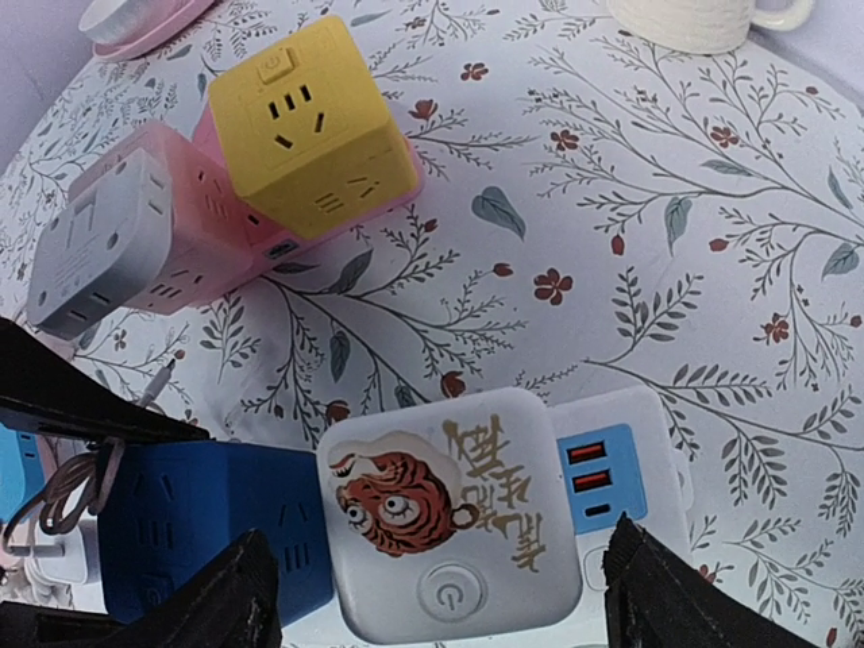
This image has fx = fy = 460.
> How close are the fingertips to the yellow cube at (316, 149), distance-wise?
124 mm.
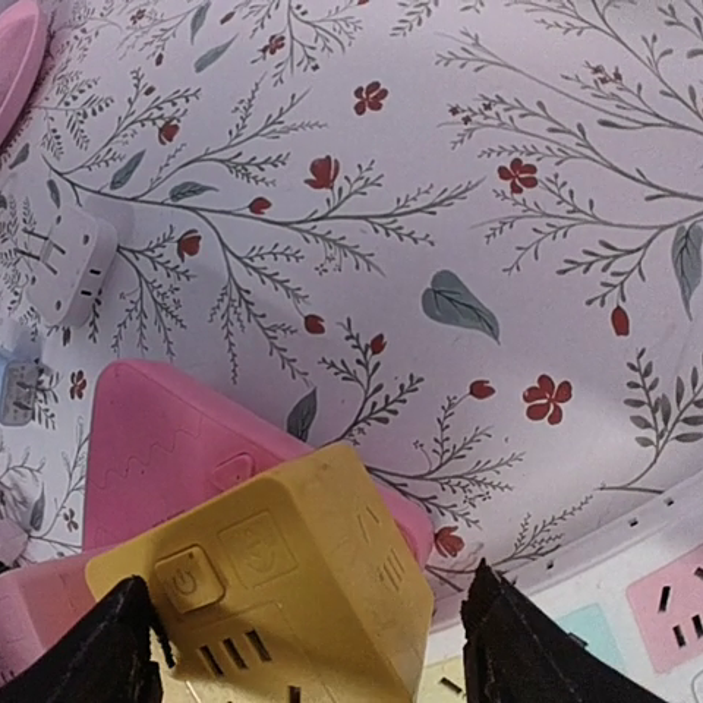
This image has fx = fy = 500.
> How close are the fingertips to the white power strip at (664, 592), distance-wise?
101 mm.
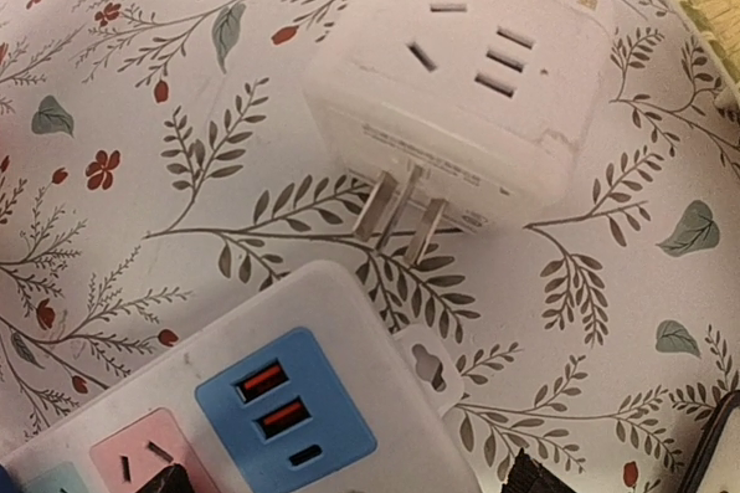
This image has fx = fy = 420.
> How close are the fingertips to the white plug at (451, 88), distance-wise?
90 mm.
